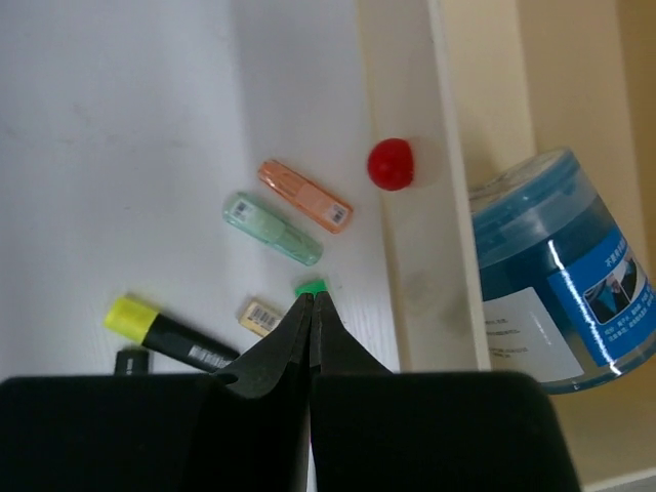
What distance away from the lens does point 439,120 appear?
0.379 feet

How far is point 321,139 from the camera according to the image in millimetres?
345

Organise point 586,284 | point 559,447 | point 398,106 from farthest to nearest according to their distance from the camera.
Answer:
point 398,106 → point 586,284 → point 559,447

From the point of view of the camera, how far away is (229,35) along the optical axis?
1.089ft

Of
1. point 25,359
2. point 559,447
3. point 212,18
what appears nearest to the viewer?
point 559,447

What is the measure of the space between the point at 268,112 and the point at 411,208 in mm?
228

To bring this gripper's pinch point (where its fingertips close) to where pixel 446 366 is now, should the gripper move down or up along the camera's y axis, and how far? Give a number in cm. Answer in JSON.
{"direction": "down", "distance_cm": 1.9}

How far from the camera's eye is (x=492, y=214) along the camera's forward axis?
131 millimetres

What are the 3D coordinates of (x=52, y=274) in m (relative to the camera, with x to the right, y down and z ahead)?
(-0.213, 0.019, 0.308)

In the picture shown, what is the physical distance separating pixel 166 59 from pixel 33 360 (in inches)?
10.07

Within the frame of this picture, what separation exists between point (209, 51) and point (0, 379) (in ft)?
0.986

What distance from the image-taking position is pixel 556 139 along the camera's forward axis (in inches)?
7.94

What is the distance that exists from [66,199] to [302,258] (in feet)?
0.621

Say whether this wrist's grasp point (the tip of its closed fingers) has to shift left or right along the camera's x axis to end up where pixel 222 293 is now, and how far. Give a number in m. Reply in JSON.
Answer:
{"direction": "left", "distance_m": 0.082}

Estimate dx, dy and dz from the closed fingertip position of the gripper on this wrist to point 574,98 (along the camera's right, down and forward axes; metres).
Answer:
(0.121, -0.090, 0.040)

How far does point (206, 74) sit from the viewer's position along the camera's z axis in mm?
329

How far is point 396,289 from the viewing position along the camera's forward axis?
0.175 m

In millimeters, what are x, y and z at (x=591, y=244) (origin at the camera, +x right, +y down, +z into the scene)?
(82, -1, 126)

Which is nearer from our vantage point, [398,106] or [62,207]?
[398,106]

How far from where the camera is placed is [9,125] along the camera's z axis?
0.304m

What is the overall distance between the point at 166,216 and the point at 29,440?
1.030ft

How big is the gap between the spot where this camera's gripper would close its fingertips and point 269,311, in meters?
0.183

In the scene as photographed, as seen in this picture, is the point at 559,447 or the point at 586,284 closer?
the point at 559,447

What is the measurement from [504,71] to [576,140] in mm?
57

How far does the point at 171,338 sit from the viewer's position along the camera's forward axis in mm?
309

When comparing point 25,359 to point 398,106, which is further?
point 25,359

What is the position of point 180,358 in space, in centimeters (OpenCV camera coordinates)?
(-11.5, 8.5, 31.2)
